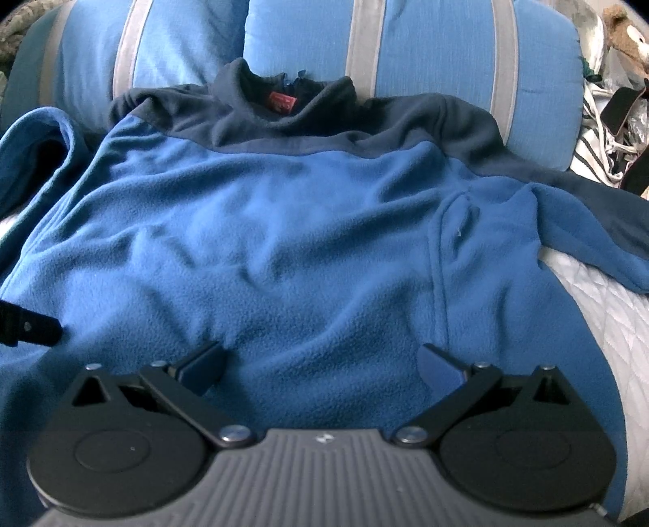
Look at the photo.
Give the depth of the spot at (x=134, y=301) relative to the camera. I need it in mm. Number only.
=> 138
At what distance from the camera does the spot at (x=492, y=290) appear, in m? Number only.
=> 0.157
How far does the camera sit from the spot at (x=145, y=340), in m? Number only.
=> 0.123
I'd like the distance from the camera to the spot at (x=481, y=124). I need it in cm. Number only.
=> 26.3
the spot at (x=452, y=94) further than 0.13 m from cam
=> yes
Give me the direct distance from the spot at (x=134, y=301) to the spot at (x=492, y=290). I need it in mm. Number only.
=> 201
